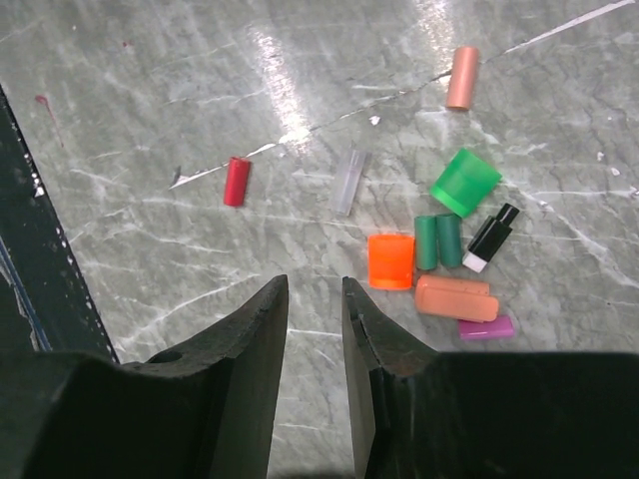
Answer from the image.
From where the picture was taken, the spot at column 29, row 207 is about 0.307 m away.
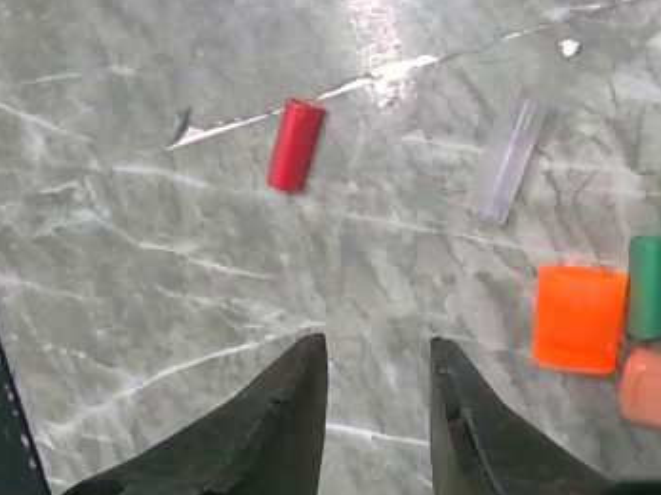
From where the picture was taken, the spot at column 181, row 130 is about 0.282 m away.
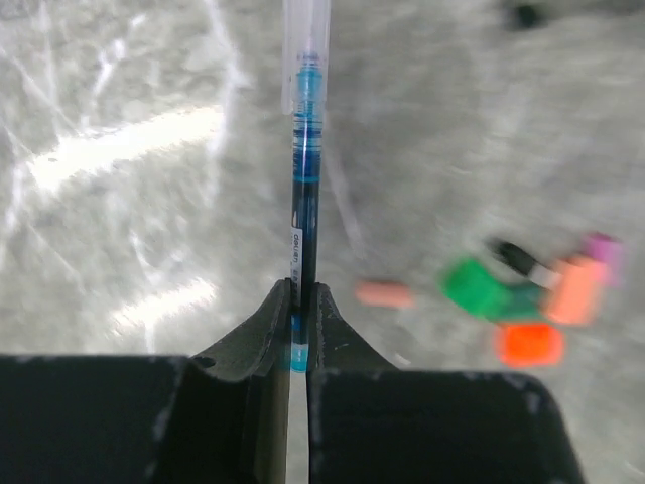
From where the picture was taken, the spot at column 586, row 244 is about 0.248 m away.
